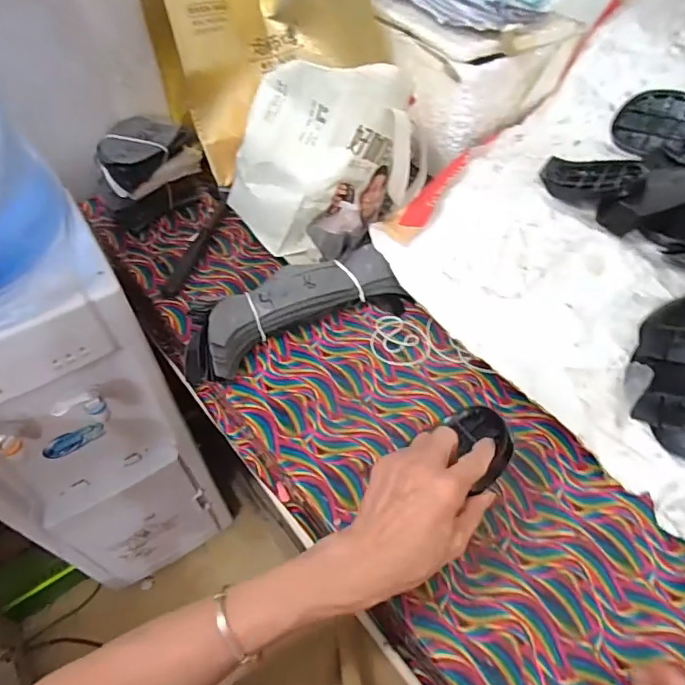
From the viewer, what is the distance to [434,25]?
0.72 meters

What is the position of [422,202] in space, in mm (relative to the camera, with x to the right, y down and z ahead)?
(110, -191, 672)

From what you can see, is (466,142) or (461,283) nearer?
(461,283)

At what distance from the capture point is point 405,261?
24.69 inches

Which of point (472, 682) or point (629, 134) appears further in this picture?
point (629, 134)

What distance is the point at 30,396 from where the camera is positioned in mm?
566

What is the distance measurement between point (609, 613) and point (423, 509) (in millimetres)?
228

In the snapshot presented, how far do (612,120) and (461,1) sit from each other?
0.28 m

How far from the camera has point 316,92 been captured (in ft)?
1.93

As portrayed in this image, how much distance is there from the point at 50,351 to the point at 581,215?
2.186ft

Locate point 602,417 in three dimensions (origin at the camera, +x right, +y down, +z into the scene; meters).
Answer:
(0.278, 0.080, 0.518)

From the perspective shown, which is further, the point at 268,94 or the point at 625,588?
the point at 268,94

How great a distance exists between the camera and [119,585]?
1.05 metres

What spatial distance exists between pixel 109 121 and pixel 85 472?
0.56 m

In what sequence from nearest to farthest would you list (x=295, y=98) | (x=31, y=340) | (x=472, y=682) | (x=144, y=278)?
(x=472, y=682)
(x=31, y=340)
(x=295, y=98)
(x=144, y=278)

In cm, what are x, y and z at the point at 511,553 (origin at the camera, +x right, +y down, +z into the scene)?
(15.7, 19.6, 44.5)

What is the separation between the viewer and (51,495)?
0.74 m

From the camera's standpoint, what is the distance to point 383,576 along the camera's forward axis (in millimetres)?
322

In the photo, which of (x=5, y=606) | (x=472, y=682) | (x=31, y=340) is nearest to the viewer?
(x=472, y=682)

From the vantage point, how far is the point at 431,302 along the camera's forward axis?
601 millimetres

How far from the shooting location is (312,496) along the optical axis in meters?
0.47

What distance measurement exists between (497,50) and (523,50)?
36mm

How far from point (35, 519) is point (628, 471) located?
2.648ft
